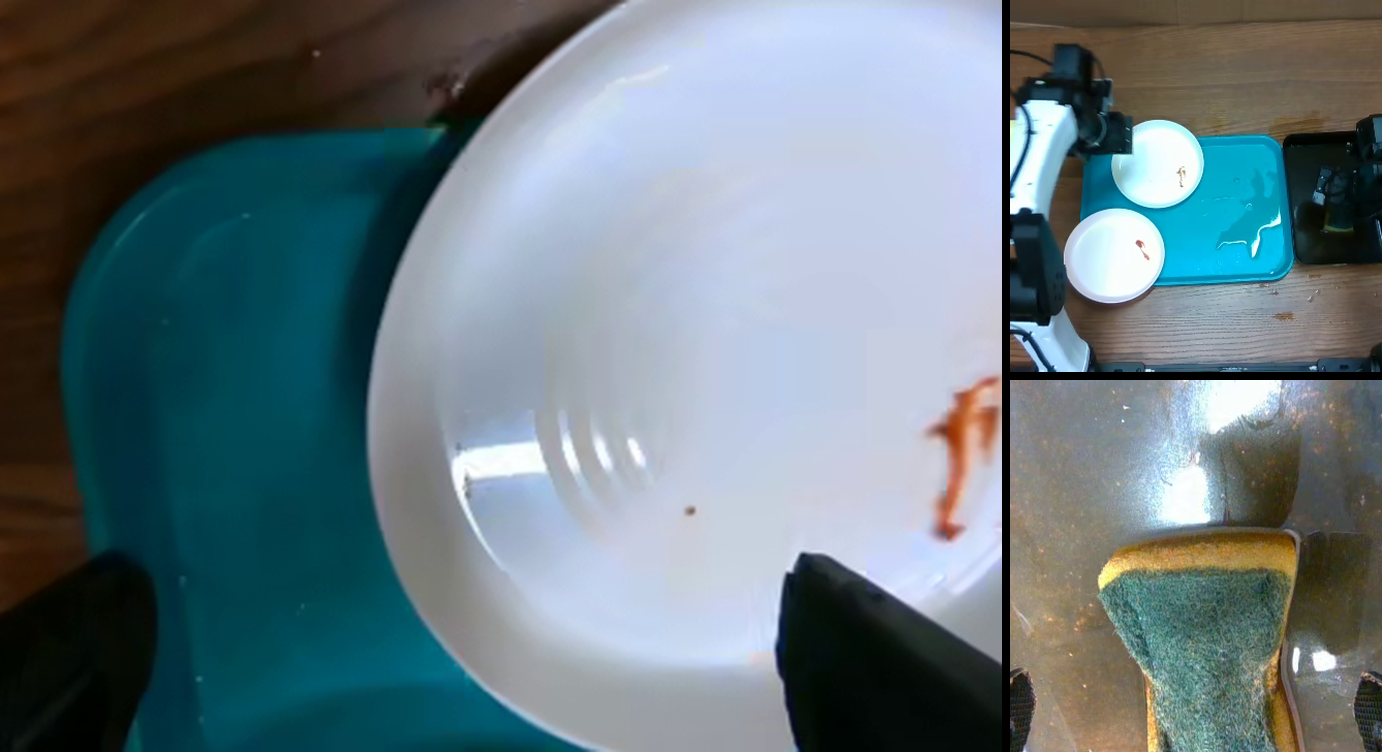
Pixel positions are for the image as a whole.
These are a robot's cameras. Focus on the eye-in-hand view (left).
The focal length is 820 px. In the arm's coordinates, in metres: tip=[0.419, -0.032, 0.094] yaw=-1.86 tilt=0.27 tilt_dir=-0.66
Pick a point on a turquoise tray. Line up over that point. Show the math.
Turquoise tray: pixel (216, 350)
Spot straight below the gripper: (425, 379)
Error right in the image ≈ -0.047 m
Error up in the image ≈ 0.004 m
Image right, in the arm's axes = (cos(yaw), sin(yaw)) = (cos(-1.86), sin(-1.86)) = (-0.285, -0.958)
Image up, in the arm's axes = (-sin(yaw), cos(yaw)) = (0.958, -0.285)
Move = error right * image right + error up * image up = -0.047 * (-0.285, -0.958) + 0.004 * (0.958, -0.285) = (0.017, 0.044) m
Goal = tip + move = (0.419, -0.032) + (0.017, 0.044) = (0.436, 0.012) m
Distance to move = sqrt(0.017^2 + 0.044^2) = 0.047 m
Lined up before the move (within 0.02 m)? 0.047 >= 0.02, so no
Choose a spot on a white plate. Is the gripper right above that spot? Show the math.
White plate: pixel (795, 247)
Spot straight below the gripper: (425, 379)
Error right in the image ≈ 0.084 m
Error up in the image ≈ 0.028 m
Image right, in the arm's axes = (cos(yaw), sin(yaw)) = (cos(-1.86), sin(-1.86)) = (-0.285, -0.958)
Image up, in the arm's axes = (-sin(yaw), cos(yaw)) = (0.958, -0.285)
Move = error right * image right + error up * image up = 0.084 * (-0.285, -0.958) + 0.028 * (0.958, -0.285) = (0.003, -0.088) m
Goal = tip + move = (0.419, -0.032) + (0.003, -0.088) = (0.422, -0.120) m
Distance to move = sqrt(0.003^2 + (-0.088)^2) = 0.088 m
Lined up (within 0.02 m)? 0.088 >= 0.02, so no
